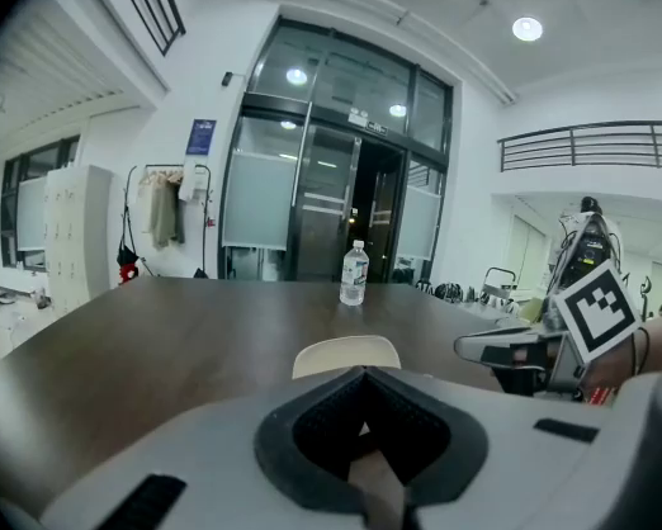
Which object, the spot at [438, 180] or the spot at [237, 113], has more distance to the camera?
The spot at [438, 180]
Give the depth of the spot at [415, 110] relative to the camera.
Approximately 2.64 m
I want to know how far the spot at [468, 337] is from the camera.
Approximately 0.18 m
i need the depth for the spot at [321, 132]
Approximately 2.47 m
